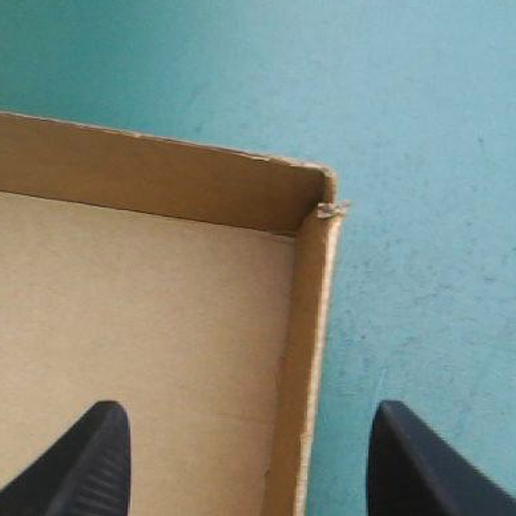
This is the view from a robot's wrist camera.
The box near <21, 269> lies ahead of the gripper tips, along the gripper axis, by 19.9cm.
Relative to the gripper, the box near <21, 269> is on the left.
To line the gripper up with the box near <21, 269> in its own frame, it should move 10.8cm to the left and 3.8cm down.
